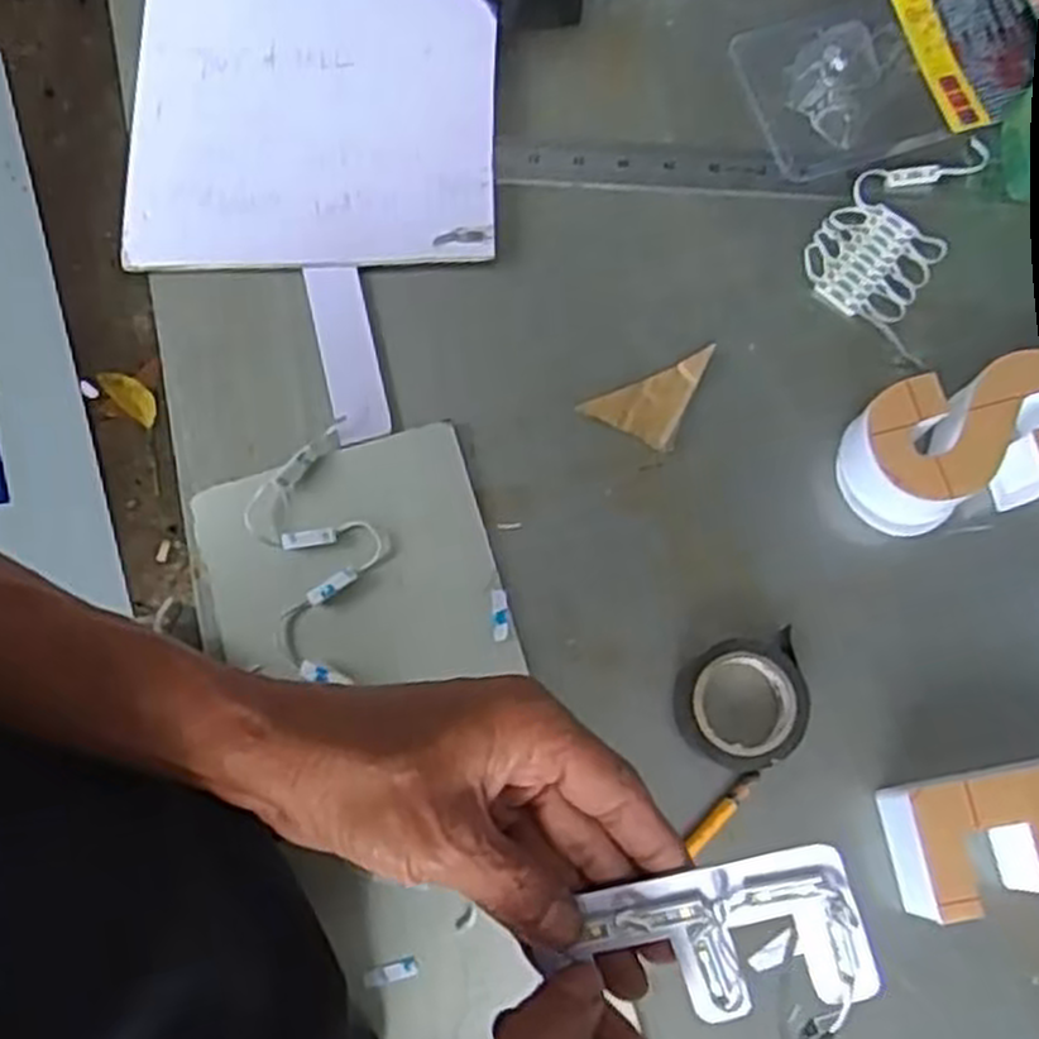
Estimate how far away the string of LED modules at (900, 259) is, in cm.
55.1
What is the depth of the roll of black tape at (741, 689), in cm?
47.9
